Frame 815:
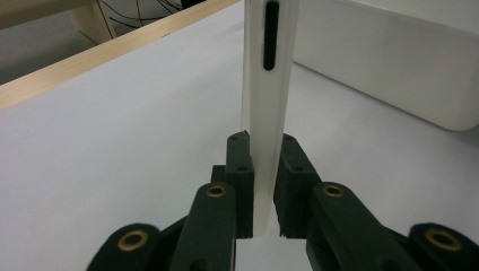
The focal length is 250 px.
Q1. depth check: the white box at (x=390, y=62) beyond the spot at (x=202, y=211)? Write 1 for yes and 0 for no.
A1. 1

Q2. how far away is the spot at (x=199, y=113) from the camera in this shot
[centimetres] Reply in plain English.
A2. Estimated at 27.3 cm.

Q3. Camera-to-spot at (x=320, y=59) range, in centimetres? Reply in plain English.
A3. 29.8 cm or so.

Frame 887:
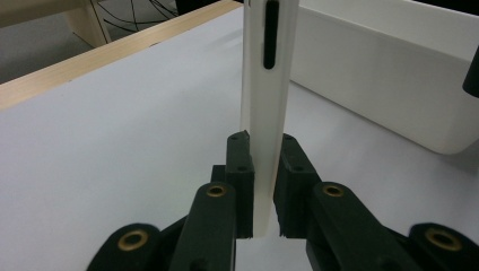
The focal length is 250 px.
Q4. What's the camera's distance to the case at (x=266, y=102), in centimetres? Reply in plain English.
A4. About 7.4 cm from the camera.

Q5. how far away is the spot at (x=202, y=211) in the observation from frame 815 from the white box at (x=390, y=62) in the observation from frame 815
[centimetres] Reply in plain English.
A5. About 25.8 cm, straight-line.

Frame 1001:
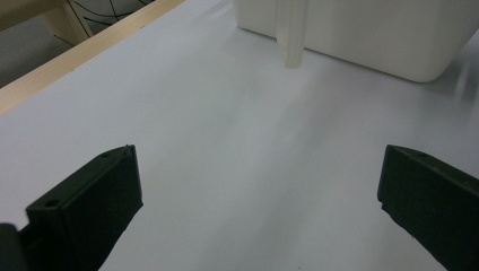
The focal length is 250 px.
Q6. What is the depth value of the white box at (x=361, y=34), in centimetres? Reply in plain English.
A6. Maybe 26.1 cm.

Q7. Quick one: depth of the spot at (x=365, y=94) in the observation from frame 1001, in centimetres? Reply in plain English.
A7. The spot at (x=365, y=94) in the observation from frame 1001 sits about 26.7 cm away.

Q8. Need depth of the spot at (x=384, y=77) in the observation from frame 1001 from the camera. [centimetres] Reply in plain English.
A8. That's 28.0 cm.

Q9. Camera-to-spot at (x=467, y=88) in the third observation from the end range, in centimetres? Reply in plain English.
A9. 21.1 cm from the camera.

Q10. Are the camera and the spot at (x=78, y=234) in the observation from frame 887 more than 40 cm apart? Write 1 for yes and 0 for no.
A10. 0

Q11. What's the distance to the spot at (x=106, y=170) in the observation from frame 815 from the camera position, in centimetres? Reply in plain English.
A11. Estimated at 22.2 cm.

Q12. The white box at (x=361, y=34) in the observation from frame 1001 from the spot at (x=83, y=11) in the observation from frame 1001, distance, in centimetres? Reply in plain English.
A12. I get 228.3 cm.

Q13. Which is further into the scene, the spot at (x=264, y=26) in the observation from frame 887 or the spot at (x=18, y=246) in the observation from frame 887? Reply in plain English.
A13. The spot at (x=18, y=246) in the observation from frame 887 is further away.

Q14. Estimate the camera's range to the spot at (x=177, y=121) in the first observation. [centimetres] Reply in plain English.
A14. About 26.4 cm.

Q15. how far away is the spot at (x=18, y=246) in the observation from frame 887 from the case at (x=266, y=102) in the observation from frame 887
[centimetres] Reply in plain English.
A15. Roughly 21.9 cm.

